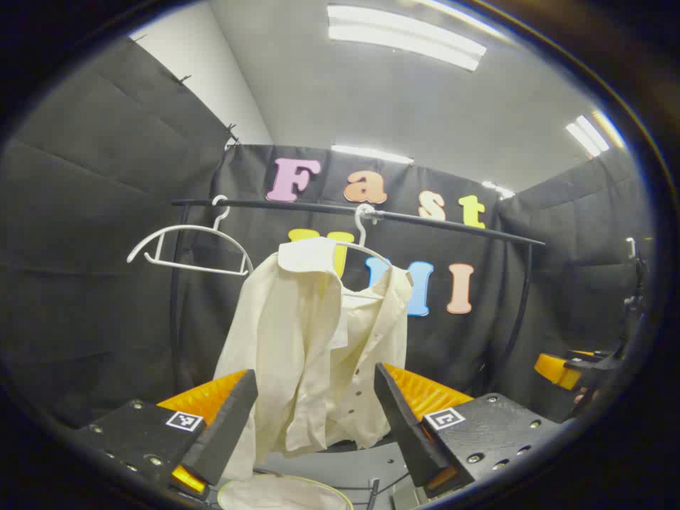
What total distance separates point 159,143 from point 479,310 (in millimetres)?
1878

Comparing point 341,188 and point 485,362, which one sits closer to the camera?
point 485,362

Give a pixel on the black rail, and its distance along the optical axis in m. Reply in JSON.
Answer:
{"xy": [448, 224], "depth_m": 0.465}

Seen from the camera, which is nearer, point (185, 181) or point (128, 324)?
point (128, 324)

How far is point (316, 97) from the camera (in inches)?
83.71

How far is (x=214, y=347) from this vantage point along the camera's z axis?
35.29 inches

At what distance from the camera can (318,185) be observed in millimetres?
1316

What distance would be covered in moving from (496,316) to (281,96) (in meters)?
3.26

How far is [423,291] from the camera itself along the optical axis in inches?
40.68

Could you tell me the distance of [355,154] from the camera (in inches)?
54.52

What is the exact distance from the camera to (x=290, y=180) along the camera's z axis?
1.31 meters

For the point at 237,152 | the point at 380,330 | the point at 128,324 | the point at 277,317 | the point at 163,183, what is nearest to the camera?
the point at 277,317

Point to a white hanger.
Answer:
(360, 246)

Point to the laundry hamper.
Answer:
(285, 494)

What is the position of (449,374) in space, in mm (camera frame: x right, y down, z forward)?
(590, 685, 918)

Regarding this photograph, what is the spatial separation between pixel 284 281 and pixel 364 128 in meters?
3.09

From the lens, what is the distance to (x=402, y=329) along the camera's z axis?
41.9cm

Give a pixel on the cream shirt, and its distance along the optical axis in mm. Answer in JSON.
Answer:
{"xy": [313, 340], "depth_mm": 310}

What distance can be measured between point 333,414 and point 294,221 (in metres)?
1.03

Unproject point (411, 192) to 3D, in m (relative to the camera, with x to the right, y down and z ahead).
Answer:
(0.437, -0.421, 1.260)

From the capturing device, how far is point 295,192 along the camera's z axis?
4.251ft
